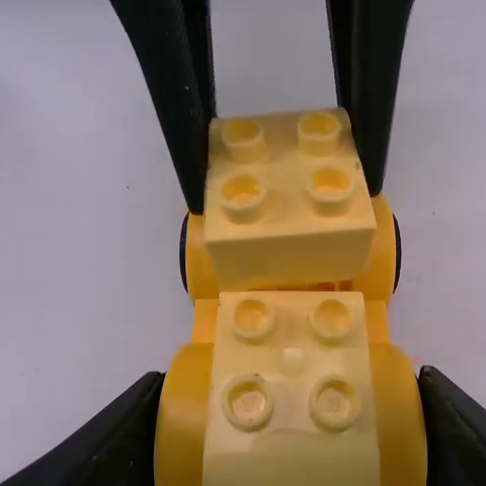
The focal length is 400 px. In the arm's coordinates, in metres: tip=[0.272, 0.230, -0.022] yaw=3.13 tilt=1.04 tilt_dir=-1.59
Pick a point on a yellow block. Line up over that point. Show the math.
Yellow block: at (290, 244)
Going straight down, the gripper lands at: (288, 393)
Error right in the picture ≈ 0.001 m
Error up in the picture ≈ 0.020 m
Picture right, in the arm's axes = (cos(yaw), sin(yaw)) = (cos(3.13), sin(3.13)) = (-1.000, 0.012)
Picture up, in the arm's axes = (-sin(yaw), cos(yaw)) = (-0.012, -1.000)
Move = error right * picture right + error up * picture up = 0.001 * (-1.000, 0.012) + 0.020 * (-0.012, -1.000) = (-0.001, -0.020) m
Goal = tip + move = (0.272, 0.230) + (-0.001, -0.020) = (0.271, 0.210) m
Length of the move = sqrt((-0.001)^2 + (-0.020)^2) = 0.02002 m
Lined up before moving (within 0.02 m)? 0.02002 >= 0.02, so no
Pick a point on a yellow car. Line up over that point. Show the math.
Yellow car: at (294, 456)
Going straight down, the gripper lands at: (288, 393)
Error right in the picture ≈ 0.001 m
Error up in the picture ≈ -0.016 m
Picture right, in the arm's axes = (cos(yaw), sin(yaw)) = (cos(3.13), sin(3.13)) = (-1.000, 0.012)
Picture up, in the arm's axes = (-sin(yaw), cos(yaw)) = (-0.012, -1.000)
Move = error right * picture right + error up * picture up = 0.001 * (-1.000, 0.012) + (-0.016) * (-0.012, -1.000) = (-0.001, 0.016) m
Goal = tip + move = (0.272, 0.230) + (-0.001, 0.016) = (0.271, 0.246) m
Length of the move = sqrt((-0.001)^2 + 0.016^2) = 0.016 m
Lined up before moving (within 0.02 m)? 0.016 < 0.02, so yes
